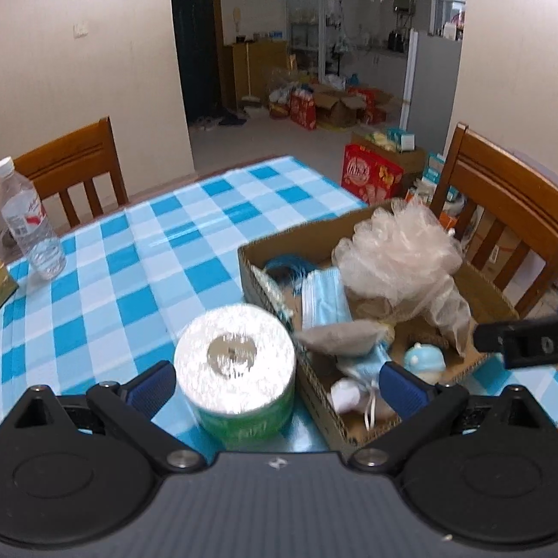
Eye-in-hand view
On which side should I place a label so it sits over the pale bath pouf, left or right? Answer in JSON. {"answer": "right"}
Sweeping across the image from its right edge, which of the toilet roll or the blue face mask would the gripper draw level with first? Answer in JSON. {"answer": "the blue face mask"}
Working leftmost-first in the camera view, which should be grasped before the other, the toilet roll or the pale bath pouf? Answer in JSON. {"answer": "the toilet roll"}
